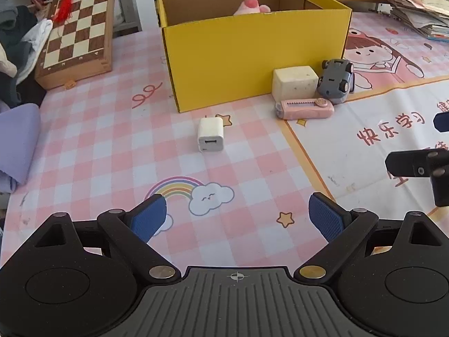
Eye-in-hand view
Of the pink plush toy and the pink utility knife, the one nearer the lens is the pink utility knife.
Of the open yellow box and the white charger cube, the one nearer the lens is the white charger cube.
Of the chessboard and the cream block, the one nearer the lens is the cream block.
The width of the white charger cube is three centimetres.
